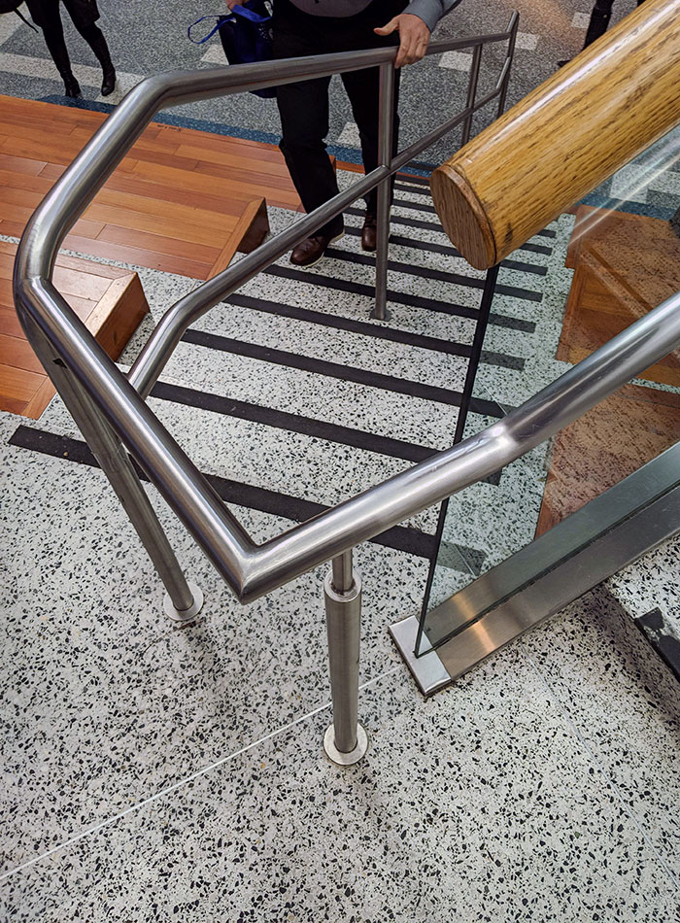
what depth is the black boot @ (61, 60) at
No need to be exact.
3.7m
What's the camera depth reading for the spot at pixel (162, 715)? No need to be exact.
1.5m
how far is the staircase @ (333, 369) from the metal base plate for glass panel @ (423, 664) in real life
No need to be exact.
0.8m
how far apart the black boot @ (61, 60) and the spot at pixel (444, 681)
No need to be exact.
3.3m
The staircase @ (333, 369) farther than the metal base plate for glass panel @ (423, 664) by? No need to be exact.
0.6m
